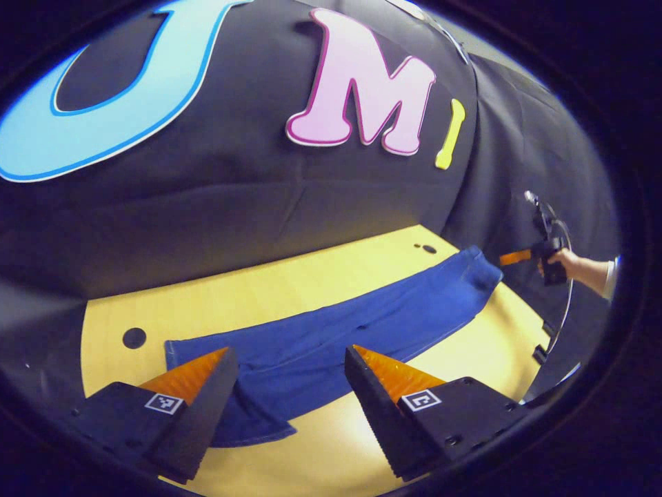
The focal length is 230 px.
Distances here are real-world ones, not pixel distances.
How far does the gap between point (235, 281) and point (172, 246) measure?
0.17 meters

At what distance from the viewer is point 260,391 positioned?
0.789ft

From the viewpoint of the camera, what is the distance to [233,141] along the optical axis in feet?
0.70

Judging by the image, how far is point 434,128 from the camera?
413 mm

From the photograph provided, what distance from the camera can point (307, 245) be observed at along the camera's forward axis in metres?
0.49

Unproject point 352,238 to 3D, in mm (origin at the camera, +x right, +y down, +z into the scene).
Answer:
(55, -29, 568)

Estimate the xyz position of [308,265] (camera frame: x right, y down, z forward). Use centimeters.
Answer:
(-5.1, 4.4, 50.4)

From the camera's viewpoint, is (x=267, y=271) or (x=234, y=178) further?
(x=267, y=271)

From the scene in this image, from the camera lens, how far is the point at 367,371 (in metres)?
0.10

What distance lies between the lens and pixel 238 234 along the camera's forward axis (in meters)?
0.35

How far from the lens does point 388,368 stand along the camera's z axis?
0.352 feet

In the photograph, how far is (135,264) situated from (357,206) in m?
0.45

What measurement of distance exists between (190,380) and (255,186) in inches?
10.99

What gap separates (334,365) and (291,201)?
0.31 meters

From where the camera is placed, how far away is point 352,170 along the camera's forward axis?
1.208 feet

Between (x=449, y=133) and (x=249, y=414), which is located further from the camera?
(x=449, y=133)

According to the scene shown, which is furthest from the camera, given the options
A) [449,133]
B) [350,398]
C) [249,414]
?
[449,133]

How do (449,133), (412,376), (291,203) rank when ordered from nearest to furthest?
(412,376)
(291,203)
(449,133)

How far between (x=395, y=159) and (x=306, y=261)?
32.7 cm

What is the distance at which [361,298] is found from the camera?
445 millimetres

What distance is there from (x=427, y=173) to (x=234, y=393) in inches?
26.57

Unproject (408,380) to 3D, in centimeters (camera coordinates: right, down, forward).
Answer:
(4.4, 7.6, 9.0)

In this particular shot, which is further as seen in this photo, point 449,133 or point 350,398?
point 449,133
